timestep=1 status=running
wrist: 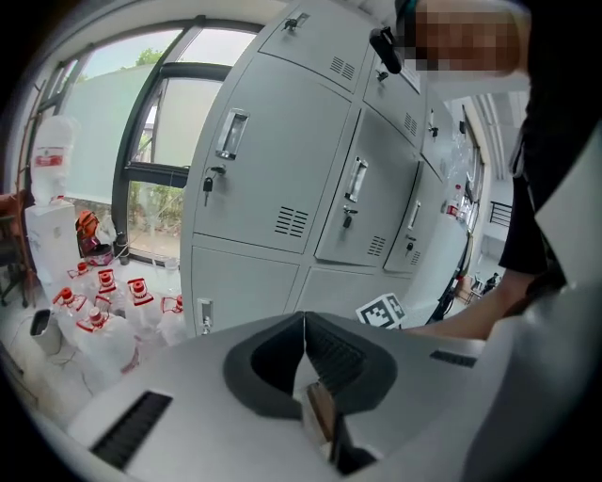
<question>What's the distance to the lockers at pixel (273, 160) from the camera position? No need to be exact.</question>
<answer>27 centimetres</answer>
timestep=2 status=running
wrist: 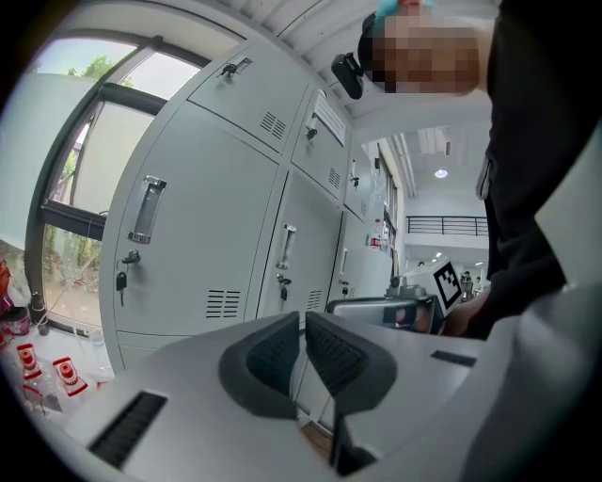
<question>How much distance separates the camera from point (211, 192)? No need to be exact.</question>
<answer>24 centimetres</answer>
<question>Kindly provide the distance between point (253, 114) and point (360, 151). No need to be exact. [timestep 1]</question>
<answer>27 centimetres</answer>
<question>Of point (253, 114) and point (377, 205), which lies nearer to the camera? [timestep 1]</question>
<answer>point (253, 114)</answer>
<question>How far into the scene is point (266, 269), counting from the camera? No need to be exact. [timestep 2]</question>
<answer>33 centimetres</answer>
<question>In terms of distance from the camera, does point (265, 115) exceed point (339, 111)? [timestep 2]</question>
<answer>no</answer>
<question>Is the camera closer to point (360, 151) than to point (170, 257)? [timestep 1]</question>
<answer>yes</answer>
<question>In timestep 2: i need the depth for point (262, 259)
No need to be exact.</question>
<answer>32 centimetres</answer>
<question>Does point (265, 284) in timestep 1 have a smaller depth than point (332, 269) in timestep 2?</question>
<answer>yes</answer>
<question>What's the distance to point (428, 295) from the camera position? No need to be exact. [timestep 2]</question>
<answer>14 centimetres</answer>
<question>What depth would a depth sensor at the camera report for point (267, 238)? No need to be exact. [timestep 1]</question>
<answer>32 centimetres</answer>
